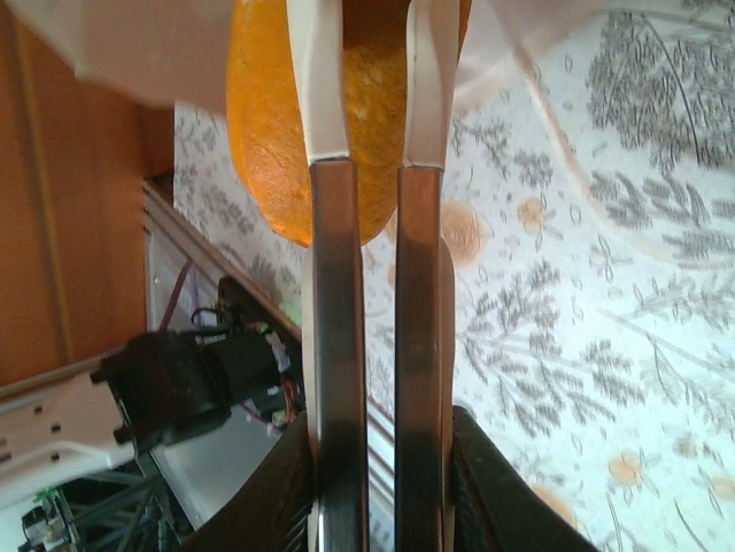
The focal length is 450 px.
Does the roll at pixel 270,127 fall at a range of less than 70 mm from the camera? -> no
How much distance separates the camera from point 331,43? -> roughly 78 mm
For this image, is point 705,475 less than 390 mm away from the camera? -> yes
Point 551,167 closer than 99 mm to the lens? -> no
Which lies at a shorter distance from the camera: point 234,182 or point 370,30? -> point 370,30
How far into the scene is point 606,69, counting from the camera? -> roughly 193 mm
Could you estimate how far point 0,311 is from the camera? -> roughly 540 mm
